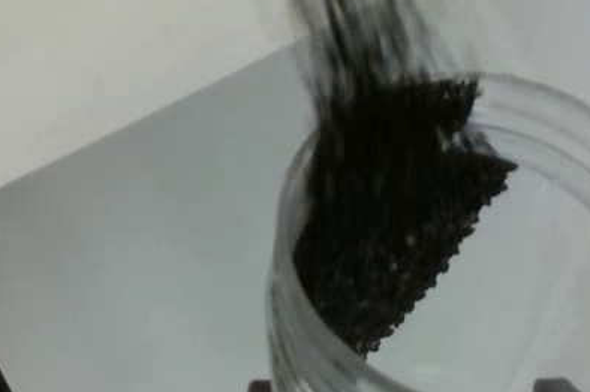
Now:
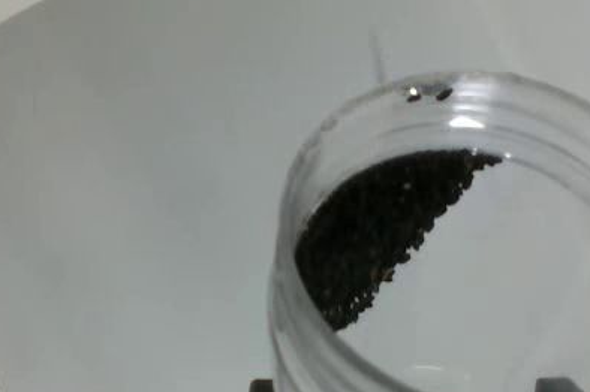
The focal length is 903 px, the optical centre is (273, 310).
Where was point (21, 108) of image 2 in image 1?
[99, 215]
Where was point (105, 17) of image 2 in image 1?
[183, 133]
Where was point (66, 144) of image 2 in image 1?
[138, 250]
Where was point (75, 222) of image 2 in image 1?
[142, 324]
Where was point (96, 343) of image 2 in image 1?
out of view
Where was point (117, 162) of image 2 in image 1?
[186, 268]
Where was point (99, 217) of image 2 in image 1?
[165, 320]
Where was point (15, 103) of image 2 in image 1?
[93, 210]
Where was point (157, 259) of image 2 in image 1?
[219, 363]
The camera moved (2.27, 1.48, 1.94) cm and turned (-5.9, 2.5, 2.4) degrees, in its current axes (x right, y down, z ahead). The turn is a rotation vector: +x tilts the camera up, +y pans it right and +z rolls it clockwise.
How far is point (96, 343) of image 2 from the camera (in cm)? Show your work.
Match in image 1: out of view, so can't triangulate
Depth by eye ≈ 104.1 cm
